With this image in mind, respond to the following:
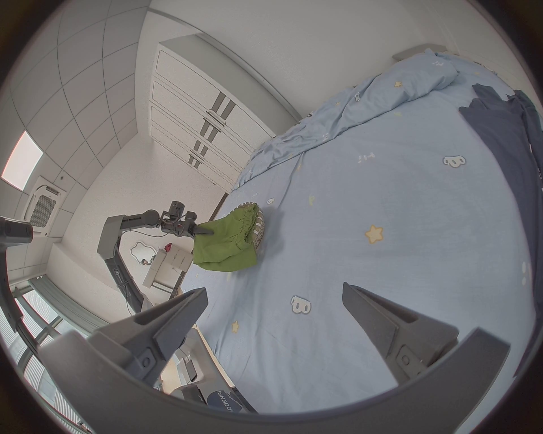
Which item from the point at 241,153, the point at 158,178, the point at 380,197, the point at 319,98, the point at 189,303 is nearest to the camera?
the point at 189,303

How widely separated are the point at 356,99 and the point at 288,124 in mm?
1086

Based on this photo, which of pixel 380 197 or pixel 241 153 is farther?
pixel 241 153

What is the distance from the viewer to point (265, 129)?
124.4 centimetres

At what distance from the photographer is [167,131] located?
1.615 meters

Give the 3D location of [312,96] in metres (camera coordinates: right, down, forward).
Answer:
(0.432, -1.256, 1.211)

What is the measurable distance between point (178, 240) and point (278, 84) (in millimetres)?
3464

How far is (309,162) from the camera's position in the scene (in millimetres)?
570

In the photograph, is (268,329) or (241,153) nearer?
(268,329)

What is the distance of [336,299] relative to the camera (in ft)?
0.747

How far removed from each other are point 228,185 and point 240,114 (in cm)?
133.5

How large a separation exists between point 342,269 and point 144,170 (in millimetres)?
3936

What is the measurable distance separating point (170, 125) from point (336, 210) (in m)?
2.224

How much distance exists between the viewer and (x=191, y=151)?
6.099 ft

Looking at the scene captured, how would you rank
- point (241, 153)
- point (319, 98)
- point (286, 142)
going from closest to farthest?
point (286, 142) → point (319, 98) → point (241, 153)

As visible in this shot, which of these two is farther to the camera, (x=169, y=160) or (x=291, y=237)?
(x=169, y=160)

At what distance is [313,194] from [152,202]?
352.9 centimetres

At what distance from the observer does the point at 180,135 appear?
1628 millimetres

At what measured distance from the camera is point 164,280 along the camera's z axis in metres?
2.711

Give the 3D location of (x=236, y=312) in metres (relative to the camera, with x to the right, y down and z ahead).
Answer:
(-0.103, 0.284, 0.388)

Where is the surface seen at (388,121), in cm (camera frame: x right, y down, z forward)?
(38.5, -31.4, 34.3)

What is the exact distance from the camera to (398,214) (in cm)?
22.0

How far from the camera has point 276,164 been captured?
0.839 m
